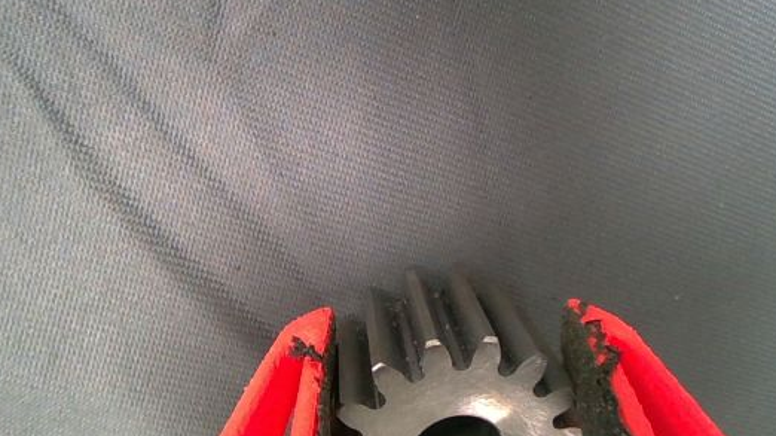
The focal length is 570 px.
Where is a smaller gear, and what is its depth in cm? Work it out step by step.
Location: (448, 424)
Edge pixels: (341, 403), (571, 403)
Size in the image = 571 − 341 = 230 px
Real size ≈ 3.4 cm
Distance = focal length × real size ÷ size in the image = 570 × 3.4 ÷ 230 = 8.4 cm
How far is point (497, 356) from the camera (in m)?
0.080
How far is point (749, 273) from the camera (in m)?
0.120
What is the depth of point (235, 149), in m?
0.099
